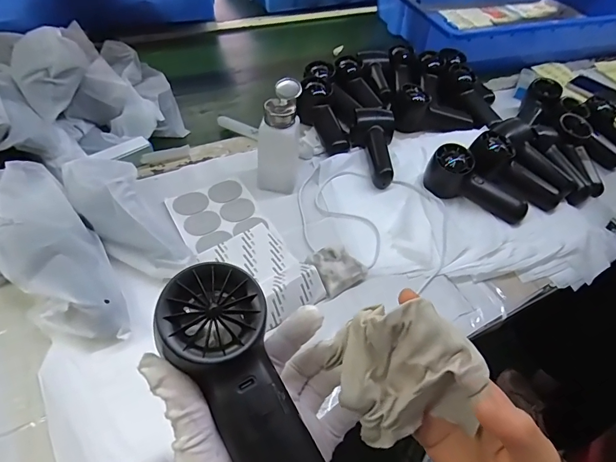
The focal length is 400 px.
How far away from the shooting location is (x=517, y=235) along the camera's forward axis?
54.6 cm

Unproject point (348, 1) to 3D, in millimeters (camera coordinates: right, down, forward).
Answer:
(126, -706, 1234)

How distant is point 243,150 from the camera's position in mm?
668

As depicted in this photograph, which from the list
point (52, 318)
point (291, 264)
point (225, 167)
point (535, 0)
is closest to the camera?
point (52, 318)

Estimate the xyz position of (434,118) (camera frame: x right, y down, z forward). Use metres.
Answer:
(0.227, -0.202, 0.711)

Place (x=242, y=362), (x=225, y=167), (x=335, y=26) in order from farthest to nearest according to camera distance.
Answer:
(x=335, y=26) > (x=225, y=167) > (x=242, y=362)

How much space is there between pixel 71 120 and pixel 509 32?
35.78 inches

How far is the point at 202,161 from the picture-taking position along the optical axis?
0.640 m

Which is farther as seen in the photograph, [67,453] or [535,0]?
[535,0]

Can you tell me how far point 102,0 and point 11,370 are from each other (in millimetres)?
803

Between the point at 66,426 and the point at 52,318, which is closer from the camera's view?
the point at 66,426

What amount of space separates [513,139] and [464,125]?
12.7cm

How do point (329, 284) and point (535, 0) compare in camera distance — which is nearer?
point (329, 284)

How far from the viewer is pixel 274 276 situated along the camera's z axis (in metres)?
0.483

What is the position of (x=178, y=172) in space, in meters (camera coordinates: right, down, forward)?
(-0.192, -0.088, 0.614)

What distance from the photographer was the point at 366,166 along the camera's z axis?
2.088 feet

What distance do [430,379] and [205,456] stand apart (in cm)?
12.4

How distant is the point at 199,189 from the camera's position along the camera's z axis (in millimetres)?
585

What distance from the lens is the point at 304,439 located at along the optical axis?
0.717 feet

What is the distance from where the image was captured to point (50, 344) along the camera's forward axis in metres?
0.425

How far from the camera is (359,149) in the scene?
2.168ft

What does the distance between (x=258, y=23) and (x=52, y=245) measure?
0.856 metres

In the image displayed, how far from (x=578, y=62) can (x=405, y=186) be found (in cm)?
86.0
